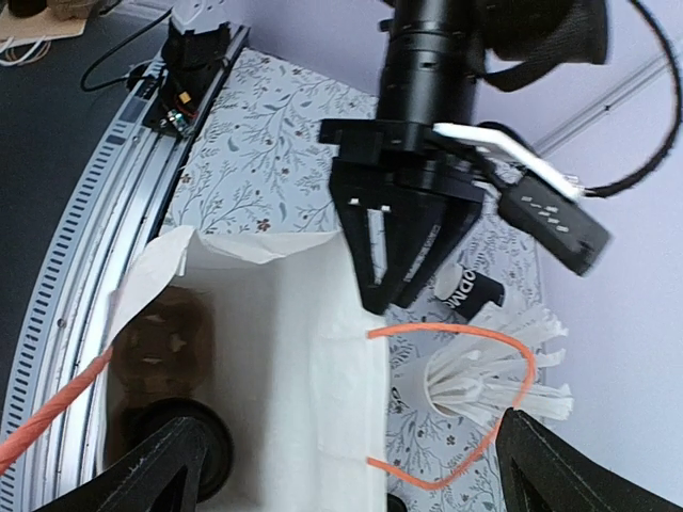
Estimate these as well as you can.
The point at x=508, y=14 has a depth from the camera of 13.2 centimetres.
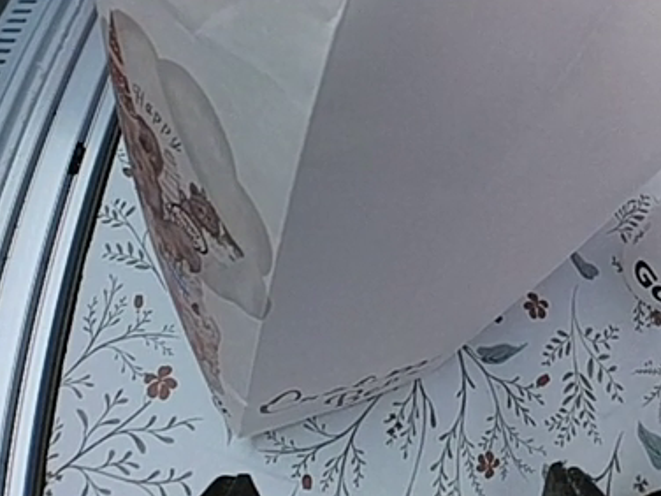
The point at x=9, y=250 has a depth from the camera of 33.5 centimetres.
